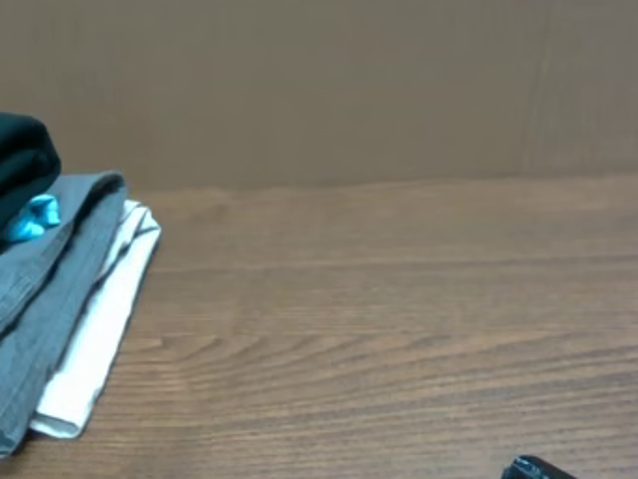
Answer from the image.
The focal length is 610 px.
Ranking the surface at 34,257 and the surface at 536,17 by depth, the farther comes out as the surface at 536,17.
The distance between the camera and the surface at 425,216 comes out to 561 mm.
Measured in 3D, the distance from the surface at 274,341 to the surface at 425,216 is 222 mm.
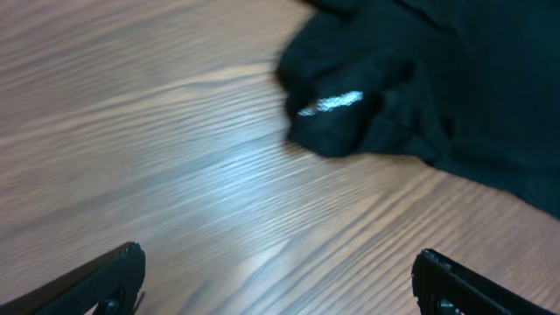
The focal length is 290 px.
The distance between the camera and the surface at 433,149 comes out to 259 mm.
Measured in 3D, the distance from the surface at 433,149 to the surface at 182,157 is 222 mm.
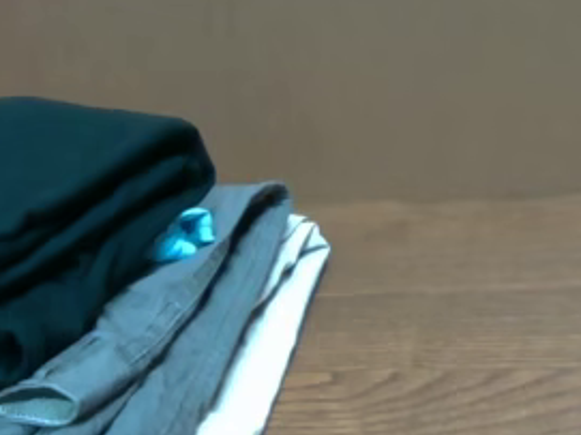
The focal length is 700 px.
The distance between the camera and the surface at 481,326 comes out to 422 mm.
Measured in 3D, the distance from the surface at 526,258 to the surface at 481,326 is 95 mm.
